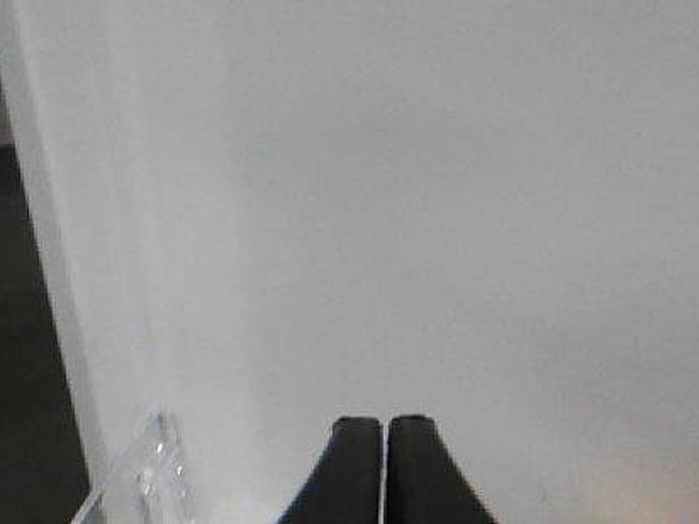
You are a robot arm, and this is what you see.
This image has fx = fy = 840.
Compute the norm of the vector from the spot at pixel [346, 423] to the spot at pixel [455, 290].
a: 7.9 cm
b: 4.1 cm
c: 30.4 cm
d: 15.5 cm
d

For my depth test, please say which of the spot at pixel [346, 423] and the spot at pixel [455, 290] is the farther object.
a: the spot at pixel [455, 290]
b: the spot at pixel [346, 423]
a

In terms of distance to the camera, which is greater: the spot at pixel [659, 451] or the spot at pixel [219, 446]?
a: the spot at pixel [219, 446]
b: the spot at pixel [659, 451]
a

